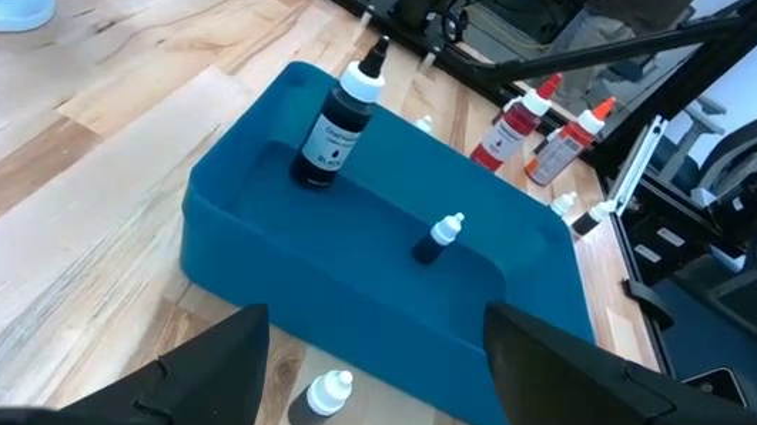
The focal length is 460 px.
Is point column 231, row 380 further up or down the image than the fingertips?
Point column 231, row 380 is further down in the image.
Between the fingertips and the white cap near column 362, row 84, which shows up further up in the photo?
In the photo, the white cap near column 362, row 84 appears further up.
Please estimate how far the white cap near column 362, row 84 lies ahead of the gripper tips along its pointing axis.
0.231 m from the fingertips.
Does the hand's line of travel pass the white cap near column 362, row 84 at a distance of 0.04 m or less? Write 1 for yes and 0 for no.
0
